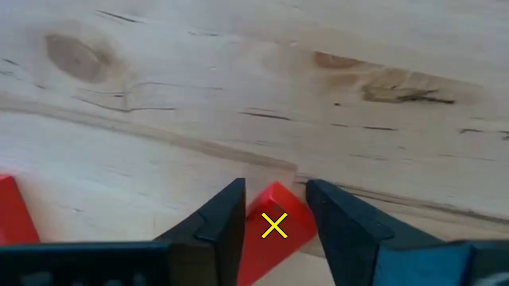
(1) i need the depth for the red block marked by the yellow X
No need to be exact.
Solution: Close to 10 centimetres.
